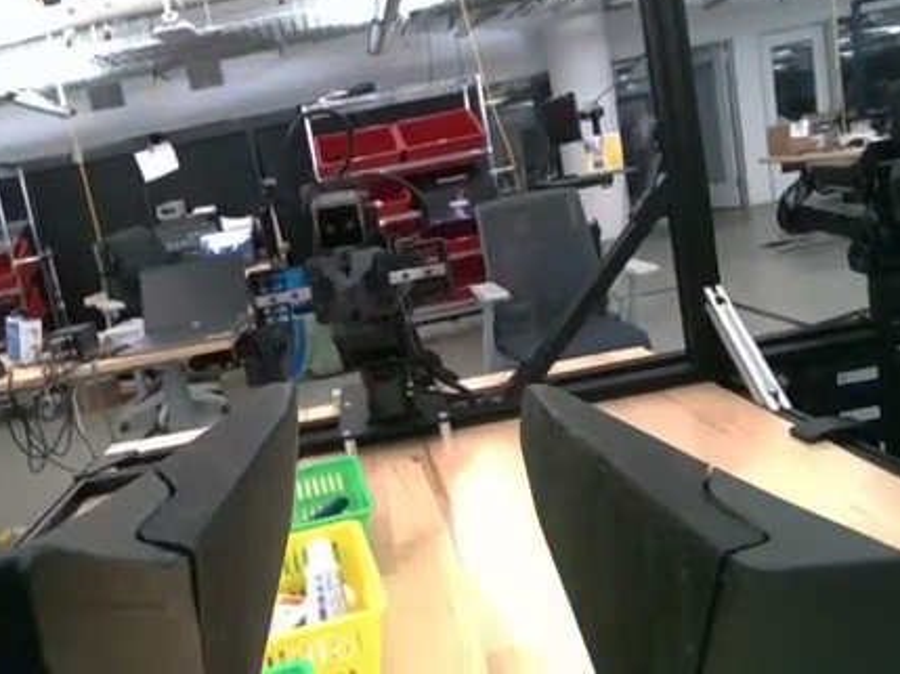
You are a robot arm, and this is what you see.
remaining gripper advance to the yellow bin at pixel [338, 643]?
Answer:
18.3 centimetres
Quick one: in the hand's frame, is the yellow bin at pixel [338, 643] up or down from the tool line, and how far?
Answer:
24.2 centimetres down
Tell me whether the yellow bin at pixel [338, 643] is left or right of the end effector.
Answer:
left
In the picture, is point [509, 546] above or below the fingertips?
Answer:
below
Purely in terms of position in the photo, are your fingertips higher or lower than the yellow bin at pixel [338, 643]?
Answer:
higher
